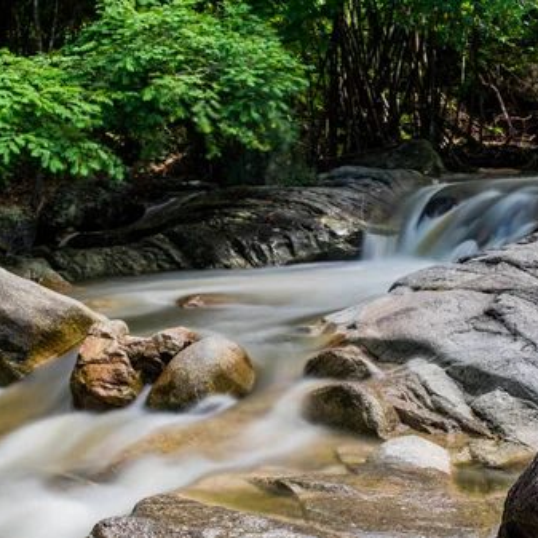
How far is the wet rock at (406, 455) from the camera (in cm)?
355.1
